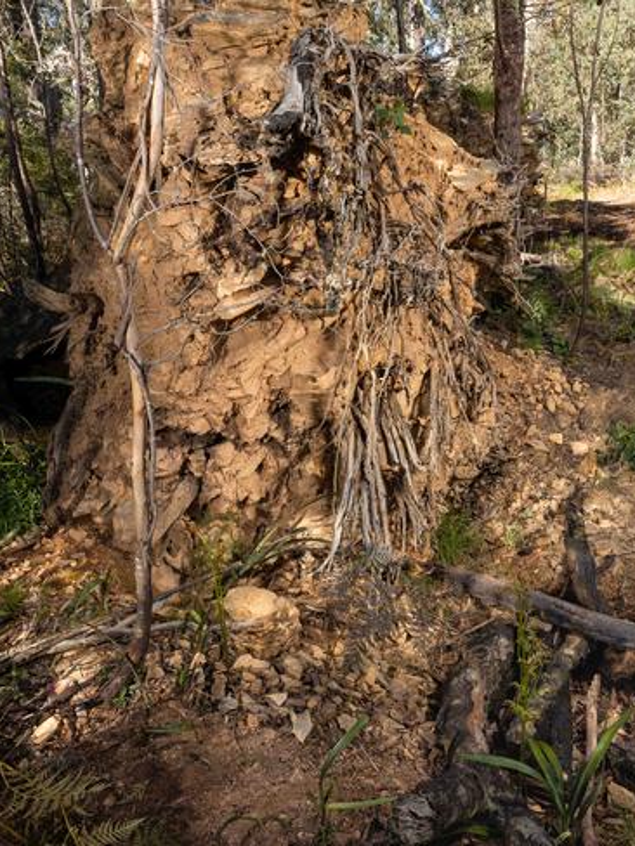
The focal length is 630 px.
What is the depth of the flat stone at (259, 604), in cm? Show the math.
Edge pixels: (223, 609), (287, 599)
Physical span ≈ 25.8 cm
Span in the image = sqrt((287 - 223)^2 + (609 - 599)^2) = 65 px
Distance from the camera = focal length * physical span / span in the image = 630 * 25.8 / 65 = 250.1 cm
